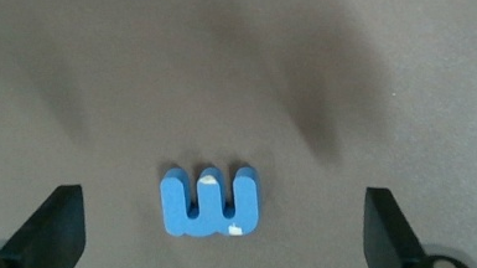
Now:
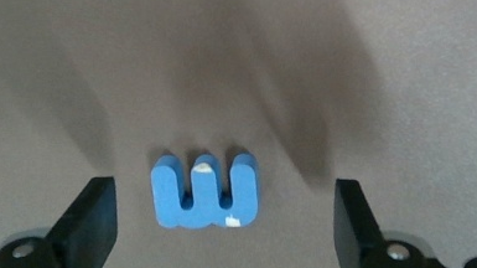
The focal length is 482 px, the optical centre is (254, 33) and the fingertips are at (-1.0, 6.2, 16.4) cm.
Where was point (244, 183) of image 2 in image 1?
[246, 194]
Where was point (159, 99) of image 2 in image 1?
[168, 115]
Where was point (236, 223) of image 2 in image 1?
[238, 232]
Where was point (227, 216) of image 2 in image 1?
[230, 225]
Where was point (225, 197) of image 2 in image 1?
[228, 207]
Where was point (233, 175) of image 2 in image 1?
[236, 186]
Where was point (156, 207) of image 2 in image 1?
[165, 217]
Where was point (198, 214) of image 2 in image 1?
[203, 222]
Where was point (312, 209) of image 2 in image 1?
[309, 219]
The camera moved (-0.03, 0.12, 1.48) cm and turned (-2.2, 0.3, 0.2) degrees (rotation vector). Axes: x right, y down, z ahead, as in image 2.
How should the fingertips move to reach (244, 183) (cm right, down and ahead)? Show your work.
Same point in image 1: (246, 194)
Lens distortion: small, but the point shifts too little to triangulate reliably
Depth by eye ~ 16.2 cm
Right of the camera = (x - centre x) * depth / focal length = (244 - 254) * 16.2 / 482 = -0.3 cm
Down from the camera = (y - centre y) * depth / focal length = (183 - 33) * 16.2 / 482 = 5.0 cm
Offset = (right, down, depth) - fingertips = (-0.3, 5.0, 16.2) - (-1.0, 6.2, 16.4) = (0.7, -1.2, -0.2) cm
Between the fingers? maybe
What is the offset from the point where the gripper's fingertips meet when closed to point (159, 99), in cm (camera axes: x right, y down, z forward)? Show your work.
Same point in image 1: (168, 115)
Lens distortion: small
With the camera's turn undone = (168, 115) rotated by (2.2, -0.3, -0.2) degrees = (166, 96)
Shift in x = 166 - 159 = 7 px, too small to triangulate
Depth by eye ~ 16.7 cm
Right of the camera = (x - centre x) * depth / focal length = (159 - 254) * 16.7 / 482 = -3.3 cm
Down from the camera = (y - centre y) * depth / focal length = (99 - 33) * 16.7 / 482 = 2.3 cm
Offset = (right, down, depth) - fingertips = (-3.3, 2.3, 16.7) - (-1.0, 6.2, 16.4) = (-2.3, -3.9, 0.3) cm
Between the fingers? no
